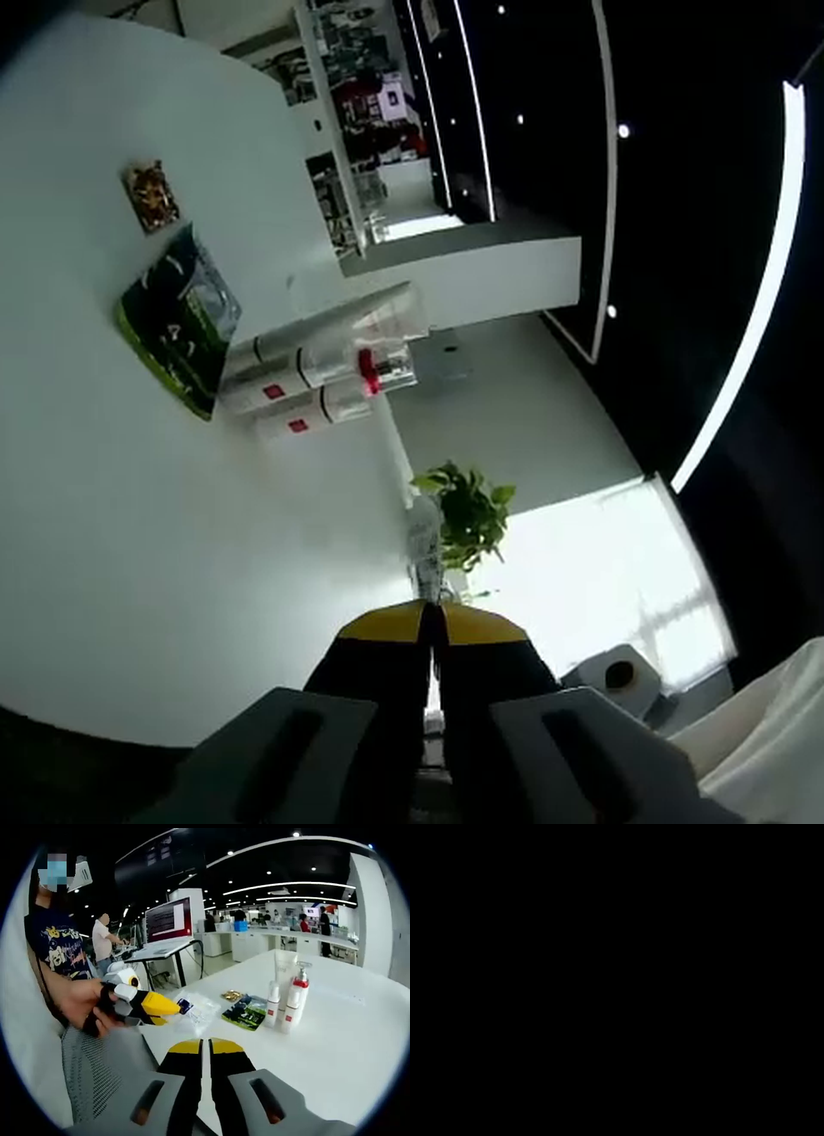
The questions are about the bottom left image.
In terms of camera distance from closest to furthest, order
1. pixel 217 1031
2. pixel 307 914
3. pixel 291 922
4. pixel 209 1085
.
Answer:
1. pixel 209 1085
2. pixel 217 1031
3. pixel 307 914
4. pixel 291 922

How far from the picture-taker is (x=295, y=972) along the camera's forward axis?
0.255 m

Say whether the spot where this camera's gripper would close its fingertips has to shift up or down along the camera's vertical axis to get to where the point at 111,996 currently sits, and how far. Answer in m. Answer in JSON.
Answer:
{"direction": "up", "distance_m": 0.029}

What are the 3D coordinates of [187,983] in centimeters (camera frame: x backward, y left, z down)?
(-231.6, 32.1, 7.3)

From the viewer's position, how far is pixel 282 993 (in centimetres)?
27.9

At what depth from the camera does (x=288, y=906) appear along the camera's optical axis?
4197 millimetres

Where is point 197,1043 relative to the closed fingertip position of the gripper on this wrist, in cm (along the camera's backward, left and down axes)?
(3.3, 1.8, -0.6)

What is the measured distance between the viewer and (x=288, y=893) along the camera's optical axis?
4.130 m

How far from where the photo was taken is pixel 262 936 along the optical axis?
99.62 inches

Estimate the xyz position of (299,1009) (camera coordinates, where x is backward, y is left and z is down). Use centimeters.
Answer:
(-24.3, -20.7, 6.8)

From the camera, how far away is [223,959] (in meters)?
3.594

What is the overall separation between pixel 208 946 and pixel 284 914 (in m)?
3.631

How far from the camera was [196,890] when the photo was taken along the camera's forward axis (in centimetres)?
414.6

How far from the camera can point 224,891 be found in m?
4.779

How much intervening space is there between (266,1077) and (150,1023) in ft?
0.578

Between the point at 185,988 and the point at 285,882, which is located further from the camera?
the point at 285,882

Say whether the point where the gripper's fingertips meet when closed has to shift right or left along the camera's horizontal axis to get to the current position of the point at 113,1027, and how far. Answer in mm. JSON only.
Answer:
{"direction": "left", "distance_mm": 166}

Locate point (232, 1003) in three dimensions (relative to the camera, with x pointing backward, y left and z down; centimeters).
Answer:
(-43.5, -8.6, 7.9)

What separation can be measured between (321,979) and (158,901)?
5.683 metres

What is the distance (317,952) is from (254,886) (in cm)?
400.1

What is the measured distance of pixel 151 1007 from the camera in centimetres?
15.8

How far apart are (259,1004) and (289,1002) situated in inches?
5.99

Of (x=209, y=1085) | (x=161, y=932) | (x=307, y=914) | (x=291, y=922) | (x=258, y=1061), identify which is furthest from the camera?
(x=291, y=922)

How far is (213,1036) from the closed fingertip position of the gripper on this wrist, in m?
0.204

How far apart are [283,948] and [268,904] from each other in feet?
8.316

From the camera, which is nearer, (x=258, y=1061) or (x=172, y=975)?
(x=258, y=1061)

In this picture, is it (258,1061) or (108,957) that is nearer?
(258,1061)
